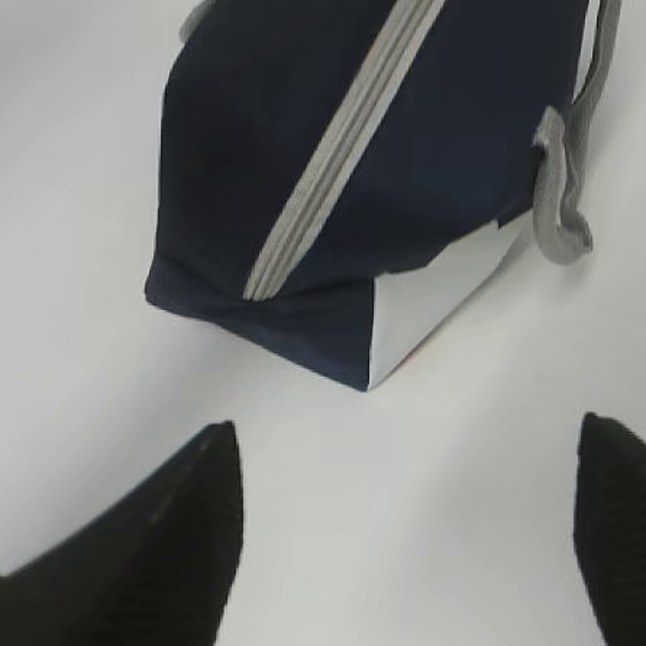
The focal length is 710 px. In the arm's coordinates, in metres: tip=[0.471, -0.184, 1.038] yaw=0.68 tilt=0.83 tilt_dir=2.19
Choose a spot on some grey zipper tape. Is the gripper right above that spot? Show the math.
Grey zipper tape: pixel (562, 231)
Spot straight below the gripper: (363, 576)
Error right in the image ≈ 0.088 m
Error up in the image ≈ 0.146 m
Image right, in the arm's axes = (cos(yaw), sin(yaw)) = (cos(0.68), sin(0.68)) = (0.778, 0.629)
Image up, in the arm's axes = (-sin(yaw), cos(yaw)) = (-0.629, 0.778)
Move = error right × image right + error up × image up = 0.088 × (0.778, 0.629) + 0.146 × (-0.629, 0.778) = (-0.023, 0.169) m
Target = tip + move = (0.471, -0.184) + (-0.023, 0.169) = (0.448, -0.015) m
Length of the move = √((-0.023)² + 0.169²) = 0.171 m
Lined up (within 0.02 m)? 0.171 ≥ 0.02, so no
